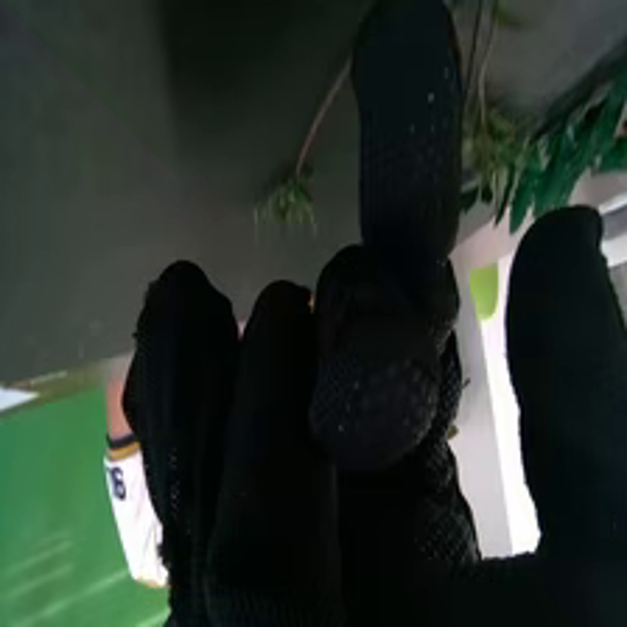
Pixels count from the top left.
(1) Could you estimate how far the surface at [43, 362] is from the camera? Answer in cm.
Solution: ~24.7cm.
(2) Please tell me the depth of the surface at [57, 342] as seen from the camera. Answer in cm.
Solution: ~22.8cm.
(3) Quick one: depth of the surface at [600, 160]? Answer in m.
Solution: ~0.162m.
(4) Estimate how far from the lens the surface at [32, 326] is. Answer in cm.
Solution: ~19.6cm.
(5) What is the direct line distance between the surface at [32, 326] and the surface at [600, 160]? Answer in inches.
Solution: ~13.0in.
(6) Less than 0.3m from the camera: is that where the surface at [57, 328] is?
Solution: Yes.
